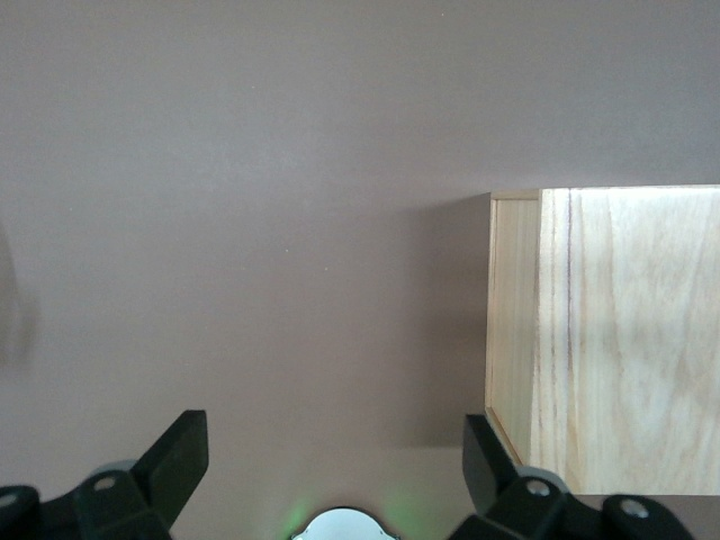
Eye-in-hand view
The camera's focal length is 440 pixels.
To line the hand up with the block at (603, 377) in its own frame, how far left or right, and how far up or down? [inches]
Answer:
right: 10.6, down: 3.0
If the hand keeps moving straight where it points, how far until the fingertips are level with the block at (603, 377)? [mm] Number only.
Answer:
299
